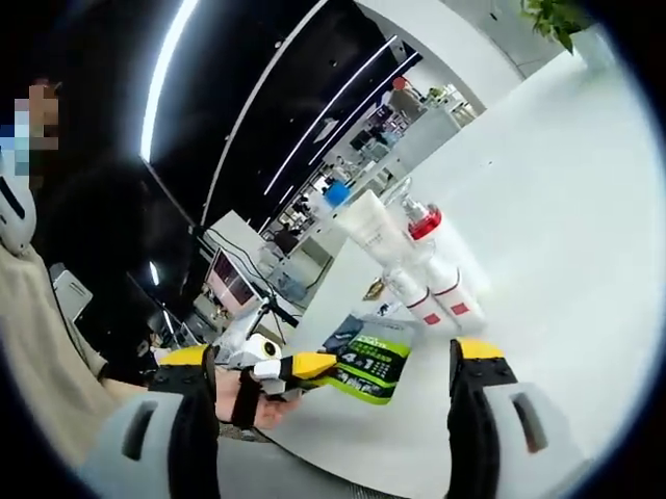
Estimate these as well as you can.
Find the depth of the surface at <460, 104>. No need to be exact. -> Approximately 1.8 metres
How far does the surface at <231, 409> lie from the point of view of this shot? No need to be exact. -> Approximately 0.2 metres
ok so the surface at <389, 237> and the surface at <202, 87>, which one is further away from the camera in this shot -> The surface at <202, 87>
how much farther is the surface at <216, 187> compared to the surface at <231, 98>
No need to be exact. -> Approximately 1.5 metres
